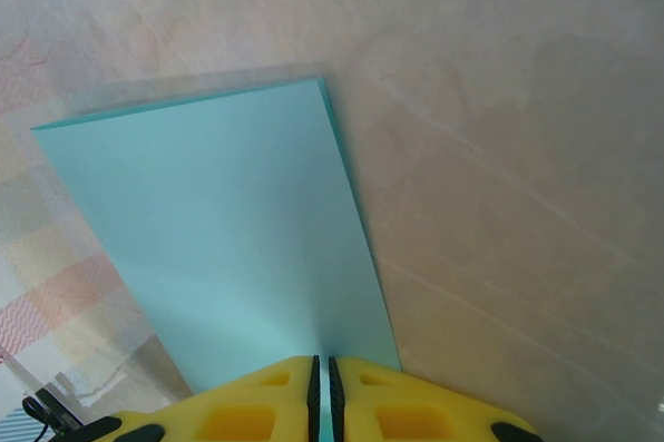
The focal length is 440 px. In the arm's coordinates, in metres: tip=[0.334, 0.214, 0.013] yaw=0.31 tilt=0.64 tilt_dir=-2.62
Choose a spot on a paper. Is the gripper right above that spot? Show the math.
Paper: at (216, 200)
Going straight down, the gripper lands at: (329, 374)
Error right in the image ≈ -0.025 m
Error up in the image ≈ 0.036 m
Image right, in the arm's axes = (cos(yaw), sin(yaw)) = (cos(0.31), sin(0.31)) = (0.952, 0.305)
Image up, in the arm's axes = (-sin(yaw), cos(yaw)) = (-0.305, 0.952)
Move = error right × image right + error up × image up = -0.025 × (0.952, 0.305) + 0.036 × (-0.305, 0.952) = (-0.035, 0.027) m
Target = tip + move = (0.334, 0.214) + (-0.035, 0.027) = (0.299, 0.241) m
Length of the move = √((-0.035)² + 0.027²) = 0.044 m
Lined up (within 0.02 m)? 0.044 ≥ 0.02, so no
